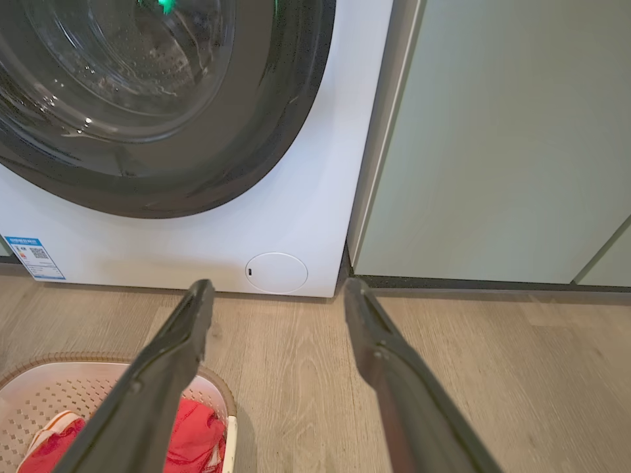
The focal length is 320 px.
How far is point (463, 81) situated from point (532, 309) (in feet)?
1.770

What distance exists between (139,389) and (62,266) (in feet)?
2.163

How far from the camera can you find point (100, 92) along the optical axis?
37.2 centimetres

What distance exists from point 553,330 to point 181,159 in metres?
0.754

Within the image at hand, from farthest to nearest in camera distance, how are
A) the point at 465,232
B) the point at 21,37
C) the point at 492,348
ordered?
the point at 492,348
the point at 465,232
the point at 21,37

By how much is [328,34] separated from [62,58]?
0.318 m

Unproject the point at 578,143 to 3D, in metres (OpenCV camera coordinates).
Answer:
(0.352, -0.126, 0.470)

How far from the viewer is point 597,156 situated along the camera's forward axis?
1.599 ft

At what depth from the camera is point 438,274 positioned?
632mm

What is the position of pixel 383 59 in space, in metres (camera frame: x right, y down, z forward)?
(0.078, -0.207, 0.387)

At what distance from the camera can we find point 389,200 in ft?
1.657

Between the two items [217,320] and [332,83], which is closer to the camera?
[332,83]

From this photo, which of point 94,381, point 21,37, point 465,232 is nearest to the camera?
point 21,37

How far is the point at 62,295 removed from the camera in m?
0.600

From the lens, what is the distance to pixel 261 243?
0.530m

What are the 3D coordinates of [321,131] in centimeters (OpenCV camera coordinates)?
(0.6, -13.1, 40.7)

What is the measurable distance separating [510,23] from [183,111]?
380mm

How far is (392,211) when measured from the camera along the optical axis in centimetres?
52.2

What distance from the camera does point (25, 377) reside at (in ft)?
1.130

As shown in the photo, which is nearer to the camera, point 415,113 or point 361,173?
point 415,113

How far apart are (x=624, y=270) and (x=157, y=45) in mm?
871

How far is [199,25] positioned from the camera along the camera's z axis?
33.1 cm

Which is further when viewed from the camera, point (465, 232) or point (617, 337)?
point (617, 337)
